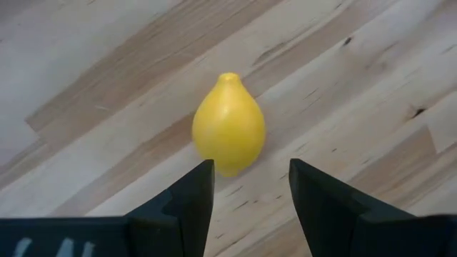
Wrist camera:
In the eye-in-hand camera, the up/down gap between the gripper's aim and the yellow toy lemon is 12 mm up.
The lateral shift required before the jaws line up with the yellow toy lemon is 12 mm left.
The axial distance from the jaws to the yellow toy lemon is 34 mm.
